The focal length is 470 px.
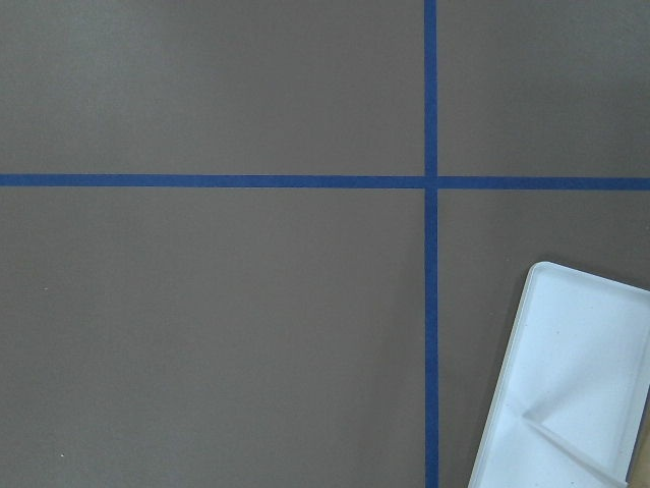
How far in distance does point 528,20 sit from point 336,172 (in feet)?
0.652

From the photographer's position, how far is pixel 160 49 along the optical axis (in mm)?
393

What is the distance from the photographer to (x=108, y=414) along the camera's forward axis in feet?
1.223

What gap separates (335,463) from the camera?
0.363m

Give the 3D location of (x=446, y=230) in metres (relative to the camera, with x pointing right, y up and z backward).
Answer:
(0.095, 0.010, -0.373)

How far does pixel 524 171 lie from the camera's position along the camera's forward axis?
1.228ft

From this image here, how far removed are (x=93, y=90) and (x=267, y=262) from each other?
0.670ft

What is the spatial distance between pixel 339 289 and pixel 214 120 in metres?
0.171

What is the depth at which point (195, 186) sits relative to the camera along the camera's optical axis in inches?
15.09

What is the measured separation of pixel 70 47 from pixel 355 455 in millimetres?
405

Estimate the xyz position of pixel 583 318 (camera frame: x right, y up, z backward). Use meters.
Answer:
(0.198, -0.057, -0.362)

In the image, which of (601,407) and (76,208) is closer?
(601,407)

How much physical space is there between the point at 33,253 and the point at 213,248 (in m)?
0.148

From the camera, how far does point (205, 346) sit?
374mm

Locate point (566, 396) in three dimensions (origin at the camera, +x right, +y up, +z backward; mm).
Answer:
(183, -116, -358)

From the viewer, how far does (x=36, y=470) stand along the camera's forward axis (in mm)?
372

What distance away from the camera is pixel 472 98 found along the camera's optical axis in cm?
38.0

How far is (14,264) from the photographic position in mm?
384

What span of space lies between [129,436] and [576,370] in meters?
0.350

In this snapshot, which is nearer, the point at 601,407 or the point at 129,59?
the point at 601,407
